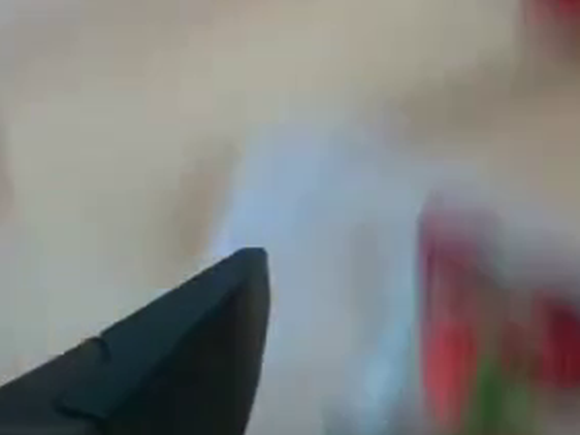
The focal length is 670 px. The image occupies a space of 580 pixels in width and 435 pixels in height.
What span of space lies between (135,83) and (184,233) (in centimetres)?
6.8

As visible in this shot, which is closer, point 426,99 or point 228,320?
point 228,320

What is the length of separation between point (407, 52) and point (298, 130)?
5.2 cm

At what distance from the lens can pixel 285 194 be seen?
0.843 ft

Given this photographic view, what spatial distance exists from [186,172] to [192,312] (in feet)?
0.673

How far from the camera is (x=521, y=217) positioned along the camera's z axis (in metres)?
0.209

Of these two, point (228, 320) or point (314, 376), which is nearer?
point (228, 320)

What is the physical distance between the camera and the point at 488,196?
21.4 centimetres

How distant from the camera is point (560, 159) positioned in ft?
0.652

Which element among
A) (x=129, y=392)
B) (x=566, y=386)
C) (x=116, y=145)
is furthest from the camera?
(x=116, y=145)

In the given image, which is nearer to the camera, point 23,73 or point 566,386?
point 566,386

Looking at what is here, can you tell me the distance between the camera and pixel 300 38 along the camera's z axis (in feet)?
0.796

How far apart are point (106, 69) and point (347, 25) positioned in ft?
0.402

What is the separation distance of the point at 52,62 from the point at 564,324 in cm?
24.9

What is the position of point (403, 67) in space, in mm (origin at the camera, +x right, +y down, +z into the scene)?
(39, -51, 223)

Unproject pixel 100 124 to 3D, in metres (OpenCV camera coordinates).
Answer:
(-0.082, -0.042, 0.312)

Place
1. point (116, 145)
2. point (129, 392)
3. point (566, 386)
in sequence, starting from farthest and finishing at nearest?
point (116, 145), point (566, 386), point (129, 392)

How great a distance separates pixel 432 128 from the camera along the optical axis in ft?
0.724

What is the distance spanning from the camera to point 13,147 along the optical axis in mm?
345

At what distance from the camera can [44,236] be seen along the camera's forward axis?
0.343m

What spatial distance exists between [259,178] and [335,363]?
0.076 m

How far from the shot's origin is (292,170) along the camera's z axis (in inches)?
9.98

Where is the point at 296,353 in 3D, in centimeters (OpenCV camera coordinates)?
(0.4, 5.2, 26.8)
